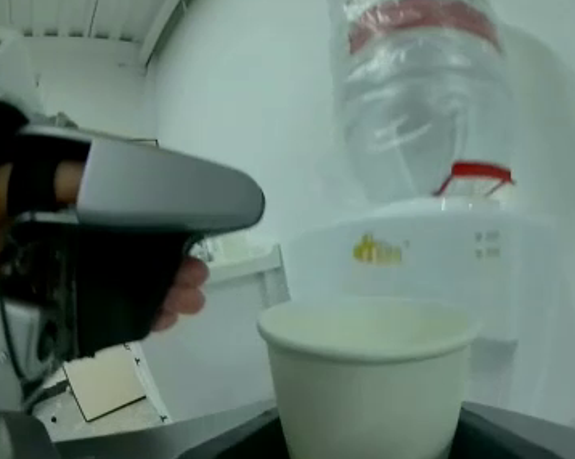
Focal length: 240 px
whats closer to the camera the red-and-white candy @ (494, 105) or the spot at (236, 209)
No red-and-white candy in view, so I can't say.

If you measured straight from the spot at (421, 272) to the cup @ (367, 406) with a ruler, what would you get? Round it.
about 17 cm

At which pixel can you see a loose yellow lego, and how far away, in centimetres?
I don't see the loose yellow lego anywhere in the frame.

